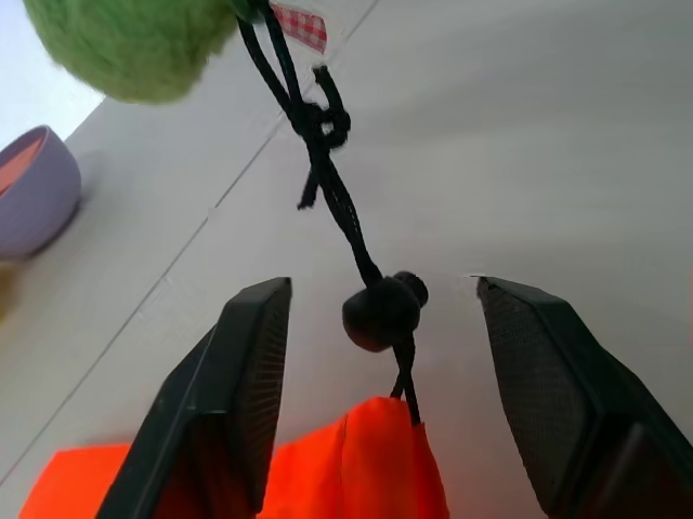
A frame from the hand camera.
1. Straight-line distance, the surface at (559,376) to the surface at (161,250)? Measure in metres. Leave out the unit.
0.27
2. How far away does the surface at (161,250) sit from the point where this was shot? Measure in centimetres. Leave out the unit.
28
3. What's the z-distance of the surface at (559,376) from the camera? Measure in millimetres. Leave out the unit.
66
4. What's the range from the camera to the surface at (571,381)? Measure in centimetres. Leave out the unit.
6
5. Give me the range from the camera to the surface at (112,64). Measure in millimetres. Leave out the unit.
89
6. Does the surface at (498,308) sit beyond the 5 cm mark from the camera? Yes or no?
Yes.
